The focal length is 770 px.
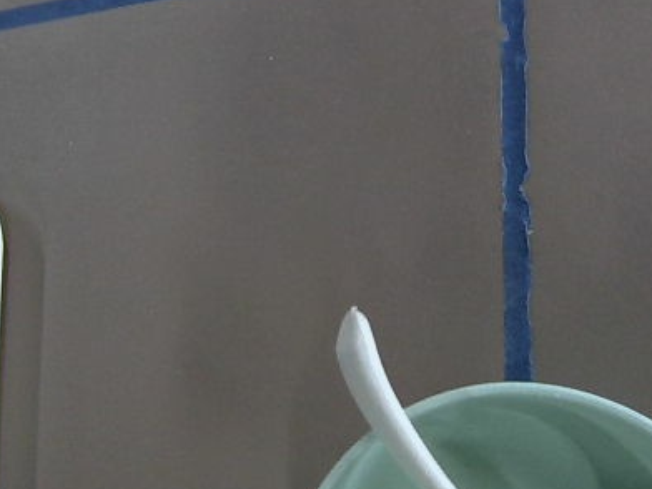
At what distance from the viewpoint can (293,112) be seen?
314mm

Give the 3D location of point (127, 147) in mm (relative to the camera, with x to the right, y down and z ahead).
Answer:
(-86, -42, 344)

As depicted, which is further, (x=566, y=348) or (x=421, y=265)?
(x=421, y=265)

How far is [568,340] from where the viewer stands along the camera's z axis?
0.26 metres

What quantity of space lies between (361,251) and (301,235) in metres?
0.03

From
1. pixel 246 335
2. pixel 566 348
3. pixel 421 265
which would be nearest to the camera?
pixel 566 348

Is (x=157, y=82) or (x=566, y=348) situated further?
(x=157, y=82)

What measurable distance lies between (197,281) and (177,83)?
0.287ft

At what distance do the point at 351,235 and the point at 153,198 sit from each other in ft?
0.30

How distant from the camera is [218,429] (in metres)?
0.30

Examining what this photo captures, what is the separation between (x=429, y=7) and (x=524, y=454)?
17.1 centimetres

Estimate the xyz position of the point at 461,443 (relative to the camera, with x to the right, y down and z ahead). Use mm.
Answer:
(44, 64, 243)

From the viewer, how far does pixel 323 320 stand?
0.962 feet

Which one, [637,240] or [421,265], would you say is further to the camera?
[421,265]

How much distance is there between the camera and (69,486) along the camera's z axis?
12.83 inches

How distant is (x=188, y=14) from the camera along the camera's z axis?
1.126ft

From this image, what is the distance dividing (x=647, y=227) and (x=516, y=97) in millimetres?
67

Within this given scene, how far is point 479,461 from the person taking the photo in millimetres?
245

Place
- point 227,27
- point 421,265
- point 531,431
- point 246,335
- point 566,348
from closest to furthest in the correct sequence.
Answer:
point 531,431 → point 566,348 → point 421,265 → point 246,335 → point 227,27

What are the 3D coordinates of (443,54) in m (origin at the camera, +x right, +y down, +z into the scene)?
(0.045, -0.072, 0.292)

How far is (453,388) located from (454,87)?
0.11 metres

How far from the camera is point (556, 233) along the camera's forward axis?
0.26 m

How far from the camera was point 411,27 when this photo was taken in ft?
0.98
